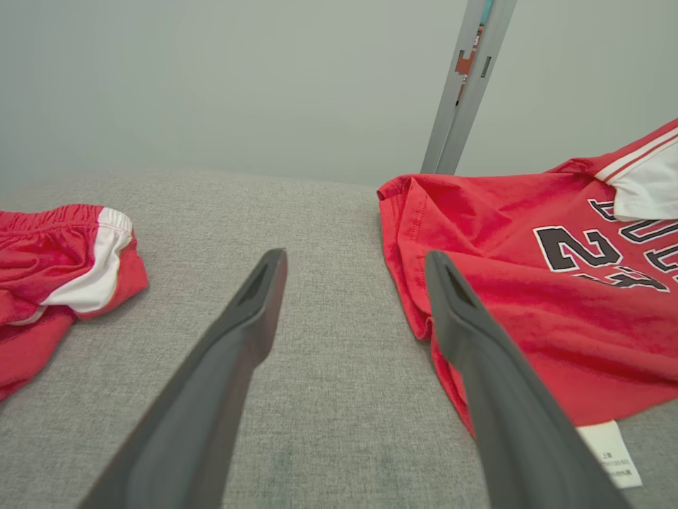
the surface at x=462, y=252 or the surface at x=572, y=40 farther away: The surface at x=572, y=40.
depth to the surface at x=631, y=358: 0.208 meters.
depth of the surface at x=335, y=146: 0.668 meters.
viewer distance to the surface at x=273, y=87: 0.599 meters.
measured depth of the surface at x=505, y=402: 0.063 meters.
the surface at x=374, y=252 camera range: 0.288 meters.
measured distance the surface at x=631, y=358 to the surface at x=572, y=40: 0.609 meters.
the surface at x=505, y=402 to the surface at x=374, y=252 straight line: 0.227 meters.
